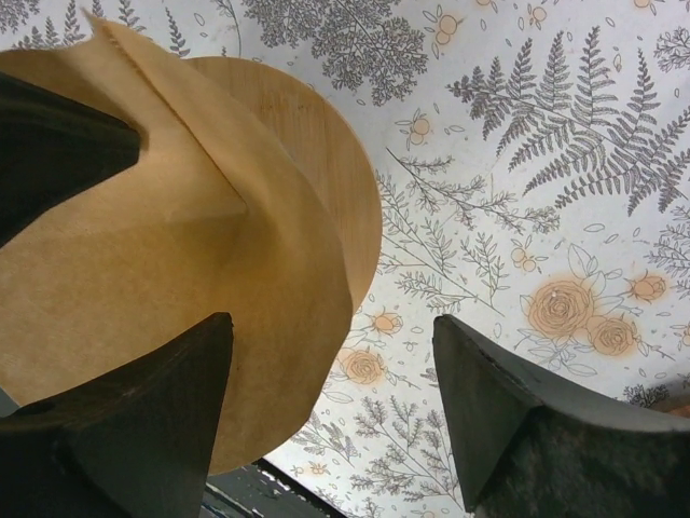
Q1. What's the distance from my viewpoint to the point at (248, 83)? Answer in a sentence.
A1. The point at (248, 83) appears at a camera distance of 6.3 in.

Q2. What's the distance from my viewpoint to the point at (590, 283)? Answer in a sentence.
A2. The point at (590, 283) appears at a camera distance of 12.2 in.

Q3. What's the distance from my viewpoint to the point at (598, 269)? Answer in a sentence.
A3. The point at (598, 269) appears at a camera distance of 12.1 in.

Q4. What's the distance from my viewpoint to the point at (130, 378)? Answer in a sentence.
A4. The point at (130, 378) appears at a camera distance of 3.5 in.

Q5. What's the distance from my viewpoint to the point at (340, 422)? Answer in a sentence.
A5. The point at (340, 422) appears at a camera distance of 13.9 in.

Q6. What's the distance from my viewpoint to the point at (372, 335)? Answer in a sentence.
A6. The point at (372, 335) appears at a camera distance of 13.1 in.

